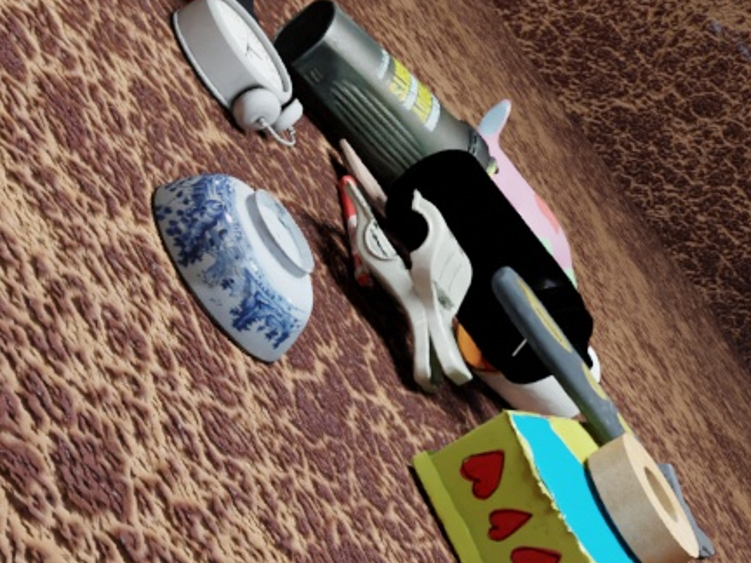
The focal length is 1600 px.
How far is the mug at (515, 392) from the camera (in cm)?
127.7
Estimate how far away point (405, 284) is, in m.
1.050
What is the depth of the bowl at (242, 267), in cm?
86.2
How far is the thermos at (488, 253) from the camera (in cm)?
119.9
